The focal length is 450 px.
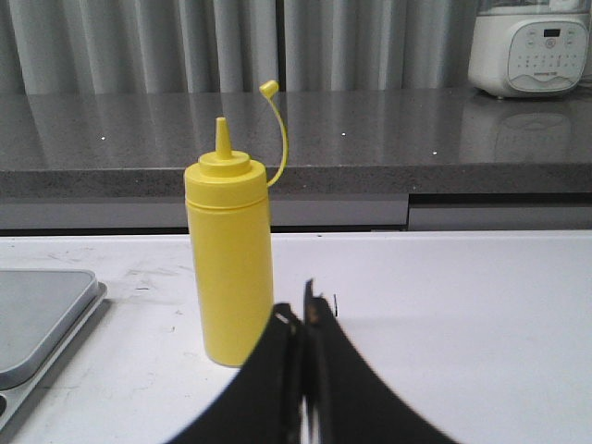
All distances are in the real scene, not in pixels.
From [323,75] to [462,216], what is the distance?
66.5 cm

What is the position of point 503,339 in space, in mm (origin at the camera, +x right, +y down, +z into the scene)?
(183, 112, 400)

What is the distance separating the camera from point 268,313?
1.240ft

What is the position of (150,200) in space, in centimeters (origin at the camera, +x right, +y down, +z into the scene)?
(-18.7, -1.4, 59.9)

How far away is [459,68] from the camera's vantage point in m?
1.15

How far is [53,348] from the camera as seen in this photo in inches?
14.69

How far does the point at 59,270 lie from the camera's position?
46.1 centimetres

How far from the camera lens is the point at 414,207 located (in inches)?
23.59

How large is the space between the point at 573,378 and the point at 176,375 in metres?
0.31

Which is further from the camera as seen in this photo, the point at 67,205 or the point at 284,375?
the point at 67,205

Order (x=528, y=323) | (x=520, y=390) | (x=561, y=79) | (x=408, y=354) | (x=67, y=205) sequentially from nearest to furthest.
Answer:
(x=520, y=390)
(x=408, y=354)
(x=528, y=323)
(x=67, y=205)
(x=561, y=79)

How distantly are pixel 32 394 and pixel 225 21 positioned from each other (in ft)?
3.11

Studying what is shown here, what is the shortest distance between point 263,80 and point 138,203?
2.098 feet

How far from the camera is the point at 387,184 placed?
1.900ft

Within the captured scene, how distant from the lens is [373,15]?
1.09 metres

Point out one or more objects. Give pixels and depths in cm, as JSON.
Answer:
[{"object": "bottle", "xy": [228, 251], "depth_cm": 33.4}, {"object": "white appliance", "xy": [528, 45], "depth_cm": 83.0}]

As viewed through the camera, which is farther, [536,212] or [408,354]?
[536,212]

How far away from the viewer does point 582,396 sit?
0.34 metres
